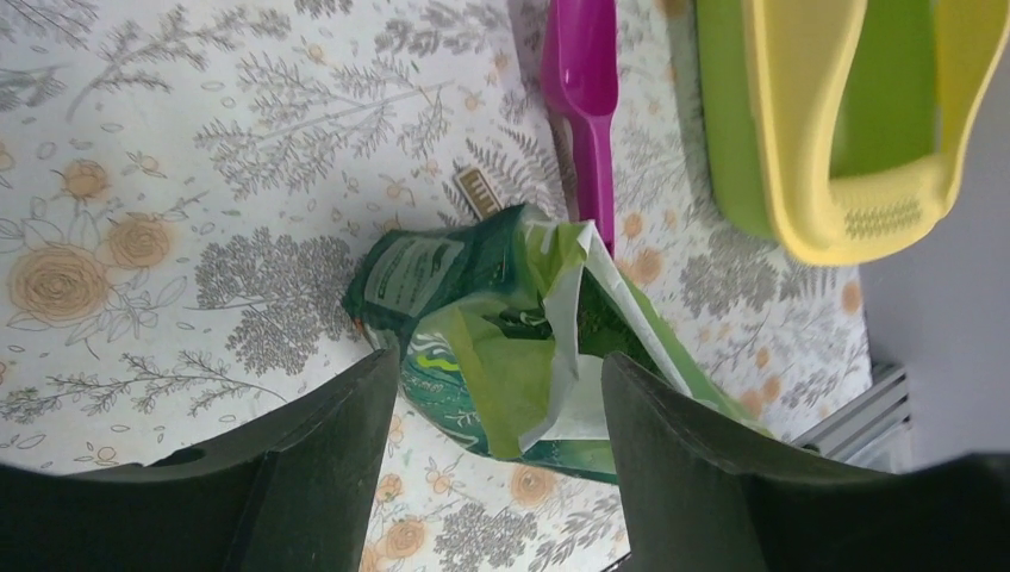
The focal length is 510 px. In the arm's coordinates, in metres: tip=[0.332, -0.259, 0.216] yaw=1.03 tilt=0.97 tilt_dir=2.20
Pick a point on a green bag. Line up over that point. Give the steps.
Green bag: at (503, 300)
Spot straight below the gripper: (443, 341)
Offset right in the image ≈ 0.020 m
Offset up in the image ≈ 0.015 m
Image right, in the arm's axes = (cos(yaw), sin(yaw)) = (cos(1.03), sin(1.03)) = (0.515, 0.857)
Image up, in the arm's axes = (-sin(yaw), cos(yaw)) = (-0.857, 0.515)
Move = offset right × image right + offset up × image up = 0.020 × (0.515, 0.857) + 0.015 × (-0.857, 0.515) = (-0.003, 0.025) m
Goal = tip + move = (0.332, -0.259) + (-0.003, 0.025) = (0.329, -0.234) m
Length of the move = √((-0.003)² + 0.025²) = 0.025 m
Lined up already (within 0.02 m)? 0.025 ≥ 0.02, so no
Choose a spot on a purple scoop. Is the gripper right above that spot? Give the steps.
Purple scoop: at (580, 42)
Spot straight below the gripper: (443, 341)
Offset right in the image ≈ 0.154 m
Offset up in the image ≈ 0.194 m
Image right, in the arm's axes = (cos(yaw), sin(yaw)) = (cos(1.03), sin(1.03)) = (0.515, 0.857)
Image up, in the arm's axes = (-sin(yaw), cos(yaw)) = (-0.857, 0.515)
Move = offset right × image right + offset up × image up = 0.154 × (0.515, 0.857) + 0.194 × (-0.857, 0.515) = (-0.087, 0.232) m
Goal = tip + move = (0.332, -0.259) + (-0.087, 0.232) = (0.245, -0.027) m
Length of the move = √((-0.087)² + 0.232²) = 0.248 m
Lined up (within 0.02 m)? 0.248 ≥ 0.02, so no
